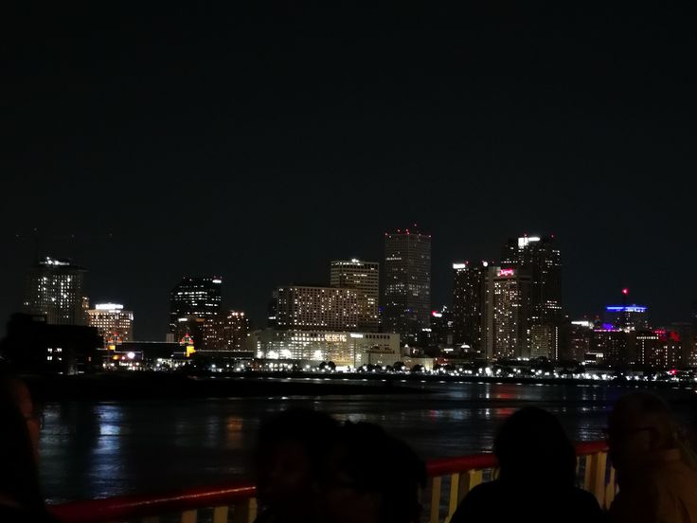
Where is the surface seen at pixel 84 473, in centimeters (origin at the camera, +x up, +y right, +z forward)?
(-536, -668, 2720)

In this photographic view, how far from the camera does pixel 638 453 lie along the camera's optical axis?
4.12m

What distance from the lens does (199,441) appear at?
3919 centimetres

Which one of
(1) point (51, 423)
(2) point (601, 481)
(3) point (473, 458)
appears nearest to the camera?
(3) point (473, 458)

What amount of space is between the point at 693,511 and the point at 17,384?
2.53 meters

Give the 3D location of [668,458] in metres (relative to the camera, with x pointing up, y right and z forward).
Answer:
(-0.75, 1.22, 4.09)

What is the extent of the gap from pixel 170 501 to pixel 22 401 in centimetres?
144

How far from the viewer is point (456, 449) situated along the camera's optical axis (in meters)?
34.8

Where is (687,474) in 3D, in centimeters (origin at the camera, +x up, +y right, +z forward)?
(-81, 129, 409)

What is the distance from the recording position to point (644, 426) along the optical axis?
13.5ft

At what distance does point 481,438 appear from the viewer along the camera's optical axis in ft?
136

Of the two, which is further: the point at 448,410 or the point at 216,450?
the point at 448,410

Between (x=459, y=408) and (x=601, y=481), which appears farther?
(x=459, y=408)

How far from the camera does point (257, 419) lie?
57281 mm

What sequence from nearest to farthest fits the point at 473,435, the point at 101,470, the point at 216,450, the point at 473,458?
the point at 473,458
the point at 101,470
the point at 216,450
the point at 473,435

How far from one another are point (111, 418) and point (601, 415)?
3164cm

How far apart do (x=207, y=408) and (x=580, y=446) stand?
221 ft

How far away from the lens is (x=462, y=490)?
664cm

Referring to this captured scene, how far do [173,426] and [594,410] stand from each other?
39.7m

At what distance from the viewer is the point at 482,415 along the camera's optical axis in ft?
212

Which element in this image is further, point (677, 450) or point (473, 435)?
point (473, 435)

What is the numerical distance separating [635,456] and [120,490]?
2084 cm

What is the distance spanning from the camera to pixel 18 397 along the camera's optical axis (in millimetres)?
2852
